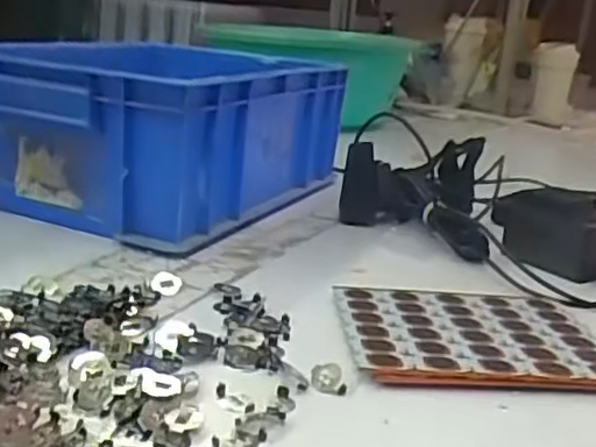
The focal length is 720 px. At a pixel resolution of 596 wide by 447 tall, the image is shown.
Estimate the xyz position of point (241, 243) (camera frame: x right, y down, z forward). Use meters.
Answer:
(-0.044, 0.016, 0.556)

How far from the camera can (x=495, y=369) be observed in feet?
1.236

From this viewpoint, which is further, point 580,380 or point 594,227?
point 594,227

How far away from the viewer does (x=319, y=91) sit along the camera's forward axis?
0.694 meters

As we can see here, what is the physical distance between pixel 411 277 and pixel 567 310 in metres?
0.106

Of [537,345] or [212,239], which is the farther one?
[212,239]

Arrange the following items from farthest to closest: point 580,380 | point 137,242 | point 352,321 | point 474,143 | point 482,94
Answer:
point 482,94 > point 474,143 > point 137,242 > point 352,321 > point 580,380

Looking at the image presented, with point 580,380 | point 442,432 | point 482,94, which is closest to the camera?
point 442,432

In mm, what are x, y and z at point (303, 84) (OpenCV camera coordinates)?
(5, -126, 649)

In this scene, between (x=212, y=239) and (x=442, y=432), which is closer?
(x=442, y=432)

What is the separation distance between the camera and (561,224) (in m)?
0.540

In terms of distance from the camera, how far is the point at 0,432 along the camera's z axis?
288 millimetres

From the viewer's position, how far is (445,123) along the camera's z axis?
134.4 cm

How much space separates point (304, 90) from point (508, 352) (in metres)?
0.342

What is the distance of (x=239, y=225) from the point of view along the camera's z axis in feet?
1.926

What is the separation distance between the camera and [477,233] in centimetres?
56.0

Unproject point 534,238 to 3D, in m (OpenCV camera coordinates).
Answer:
(0.178, 0.011, 0.546)

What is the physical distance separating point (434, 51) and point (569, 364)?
1.134 metres

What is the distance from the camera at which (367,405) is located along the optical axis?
34.7cm

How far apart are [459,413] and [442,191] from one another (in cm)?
29.6

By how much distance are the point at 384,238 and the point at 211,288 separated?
187 mm

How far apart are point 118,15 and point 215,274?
1.002 meters

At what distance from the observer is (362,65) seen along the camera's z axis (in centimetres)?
124.3
